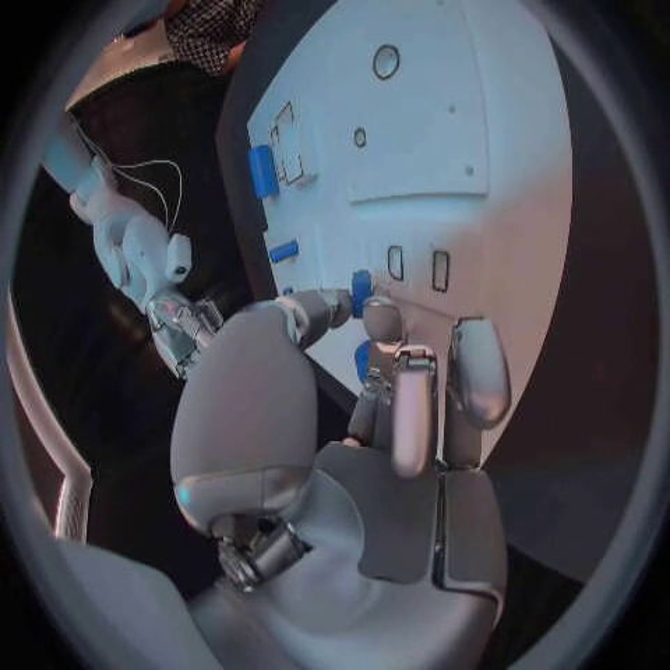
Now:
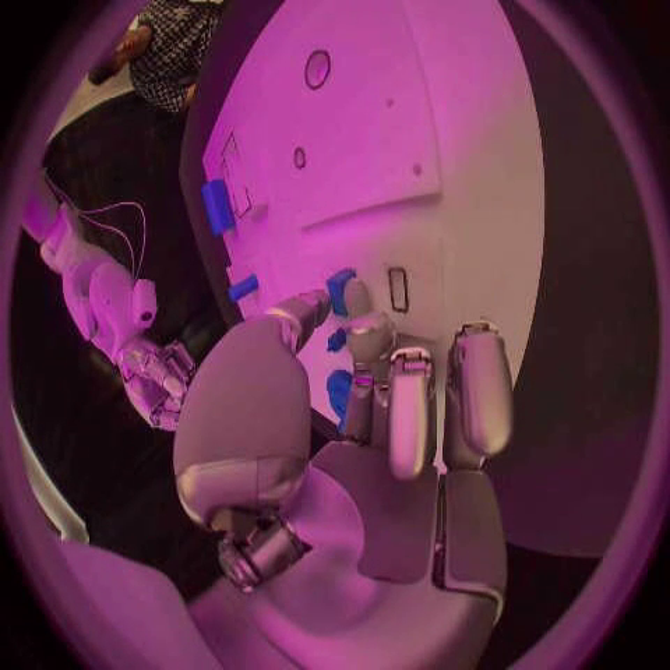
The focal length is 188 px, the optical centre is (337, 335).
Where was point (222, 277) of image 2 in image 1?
[258, 240]
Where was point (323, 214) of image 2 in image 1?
[377, 192]
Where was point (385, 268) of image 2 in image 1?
[431, 250]
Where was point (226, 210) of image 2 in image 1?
[271, 175]
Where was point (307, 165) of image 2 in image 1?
[366, 145]
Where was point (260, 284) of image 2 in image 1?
[300, 250]
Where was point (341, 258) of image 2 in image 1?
[388, 236]
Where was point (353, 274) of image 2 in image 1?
[399, 251]
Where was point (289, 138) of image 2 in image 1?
[351, 118]
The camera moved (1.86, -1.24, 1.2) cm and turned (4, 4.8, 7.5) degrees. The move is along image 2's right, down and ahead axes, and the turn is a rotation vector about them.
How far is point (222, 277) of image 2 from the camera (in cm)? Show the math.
Match in image 1: (258, 240)
Lens distortion: too large to triangulate
Depth ≈ 33.0 cm
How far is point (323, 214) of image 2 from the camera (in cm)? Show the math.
Match in image 1: (377, 192)
Lens distortion: too large to triangulate
Depth ≈ 12.0 cm
